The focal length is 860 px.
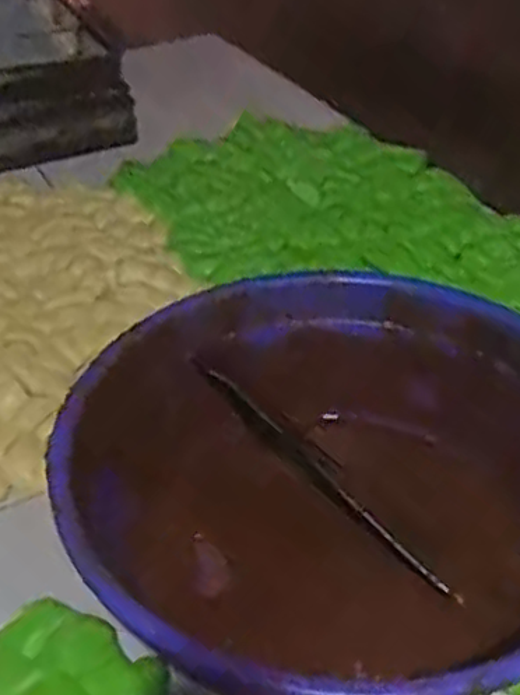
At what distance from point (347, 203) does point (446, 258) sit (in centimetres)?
16.3

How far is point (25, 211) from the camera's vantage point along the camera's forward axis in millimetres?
1181

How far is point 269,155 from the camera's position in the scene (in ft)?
4.25

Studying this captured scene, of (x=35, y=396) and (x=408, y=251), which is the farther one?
(x=408, y=251)

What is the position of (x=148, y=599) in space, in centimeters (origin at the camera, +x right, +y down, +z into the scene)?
(-8.8, 19.8, 66.2)

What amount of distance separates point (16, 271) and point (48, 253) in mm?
48

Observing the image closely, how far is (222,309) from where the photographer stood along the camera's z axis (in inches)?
30.69

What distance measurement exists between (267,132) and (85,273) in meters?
0.48

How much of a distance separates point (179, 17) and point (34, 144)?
0.58 meters

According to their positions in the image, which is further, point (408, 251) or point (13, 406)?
point (408, 251)

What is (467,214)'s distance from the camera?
3.833ft

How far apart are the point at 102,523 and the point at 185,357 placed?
0.17 meters

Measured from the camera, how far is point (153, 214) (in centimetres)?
115.5

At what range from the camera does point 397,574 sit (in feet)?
2.33

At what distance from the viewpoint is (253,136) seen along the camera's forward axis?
1366 mm

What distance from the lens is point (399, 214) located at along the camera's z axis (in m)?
1.17

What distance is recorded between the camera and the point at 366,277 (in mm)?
794

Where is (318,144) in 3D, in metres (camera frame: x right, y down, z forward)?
(0.087, -0.304, 1.352)

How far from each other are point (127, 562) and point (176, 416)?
0.14 meters

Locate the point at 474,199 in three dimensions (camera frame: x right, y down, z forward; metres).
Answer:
(0.288, -0.197, 1.201)
